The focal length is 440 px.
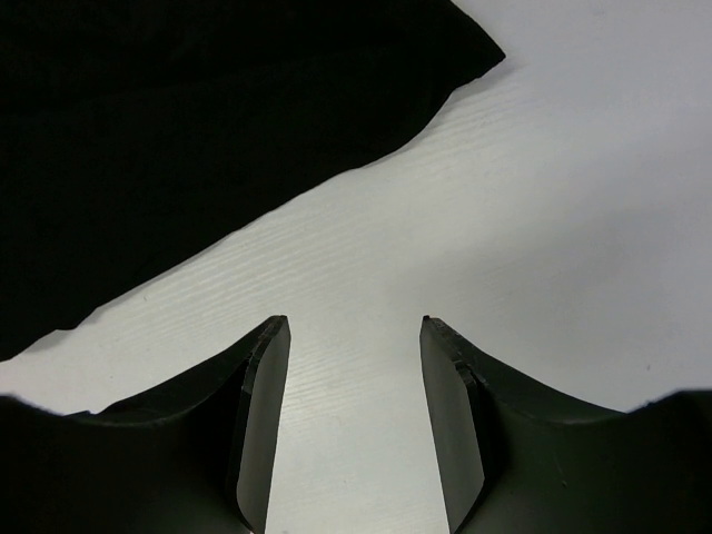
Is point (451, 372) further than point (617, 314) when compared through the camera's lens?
No

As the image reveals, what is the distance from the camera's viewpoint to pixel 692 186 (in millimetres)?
243

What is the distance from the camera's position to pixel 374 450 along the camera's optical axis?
294 millimetres

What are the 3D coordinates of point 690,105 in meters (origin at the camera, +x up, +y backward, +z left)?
(0.086, -0.233, -0.182)

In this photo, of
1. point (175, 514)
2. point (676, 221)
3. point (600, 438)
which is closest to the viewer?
point (600, 438)

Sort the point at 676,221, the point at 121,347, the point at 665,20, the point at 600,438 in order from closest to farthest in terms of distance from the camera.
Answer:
1. the point at 600,438
2. the point at 665,20
3. the point at 676,221
4. the point at 121,347

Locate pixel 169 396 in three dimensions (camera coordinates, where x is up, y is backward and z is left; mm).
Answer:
(-24, -79, 33)

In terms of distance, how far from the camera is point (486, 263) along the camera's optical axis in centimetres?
25.9

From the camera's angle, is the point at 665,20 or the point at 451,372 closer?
the point at 451,372

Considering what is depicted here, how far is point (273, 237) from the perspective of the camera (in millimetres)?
262

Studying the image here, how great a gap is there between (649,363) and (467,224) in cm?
14.6

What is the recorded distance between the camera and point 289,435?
0.29 m

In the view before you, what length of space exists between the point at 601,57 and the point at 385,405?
0.24 metres

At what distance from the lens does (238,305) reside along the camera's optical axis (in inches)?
10.76

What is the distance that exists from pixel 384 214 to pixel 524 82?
103mm

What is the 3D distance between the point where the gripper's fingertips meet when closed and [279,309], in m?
0.13

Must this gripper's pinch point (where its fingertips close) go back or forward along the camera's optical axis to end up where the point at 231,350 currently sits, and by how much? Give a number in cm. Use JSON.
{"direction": "back", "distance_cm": 4.1}

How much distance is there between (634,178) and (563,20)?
94mm

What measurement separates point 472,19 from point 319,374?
0.22 meters

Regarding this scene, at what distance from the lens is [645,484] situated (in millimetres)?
39

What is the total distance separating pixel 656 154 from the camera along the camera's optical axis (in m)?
0.24

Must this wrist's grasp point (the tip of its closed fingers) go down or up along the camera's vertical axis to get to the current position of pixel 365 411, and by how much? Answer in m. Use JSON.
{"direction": "down", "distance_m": 0.075}

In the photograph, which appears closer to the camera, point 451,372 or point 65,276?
point 451,372

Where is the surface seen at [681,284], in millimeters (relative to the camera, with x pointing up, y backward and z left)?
(-11, -256, -195)

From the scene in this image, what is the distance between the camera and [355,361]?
27.9 centimetres

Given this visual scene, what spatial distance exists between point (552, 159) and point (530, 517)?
22.2 cm

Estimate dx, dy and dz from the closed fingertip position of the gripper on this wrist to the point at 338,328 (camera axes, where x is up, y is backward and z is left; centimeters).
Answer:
(-1.9, -12.5, 0.8)
